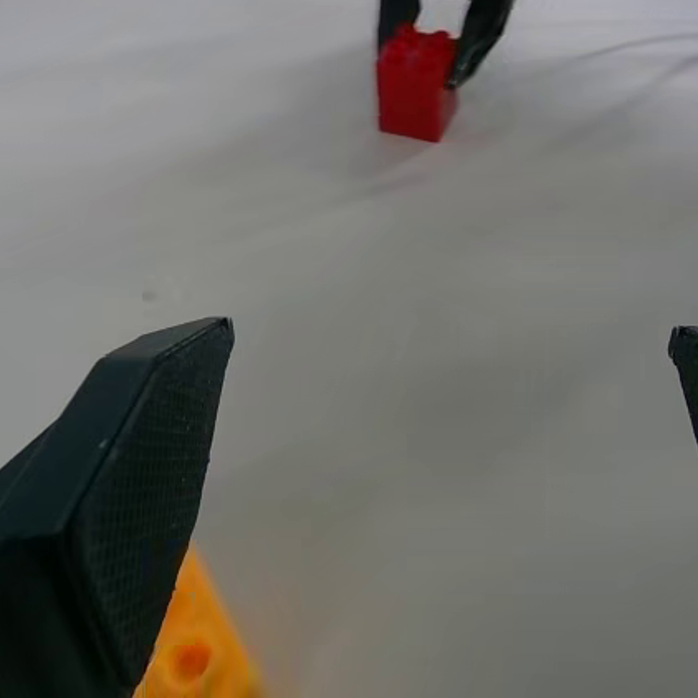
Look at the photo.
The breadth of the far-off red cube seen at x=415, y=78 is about 0.03 metres.
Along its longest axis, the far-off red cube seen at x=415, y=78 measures 0.05 metres.
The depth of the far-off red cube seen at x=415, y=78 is 0.30 metres.
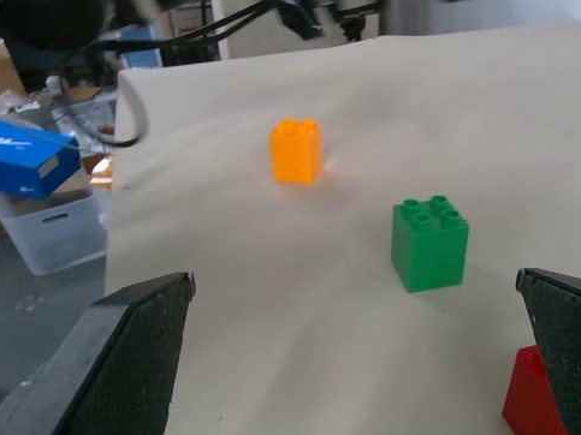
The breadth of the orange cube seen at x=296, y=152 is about 0.04 metres.
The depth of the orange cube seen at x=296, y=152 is 0.36 metres.
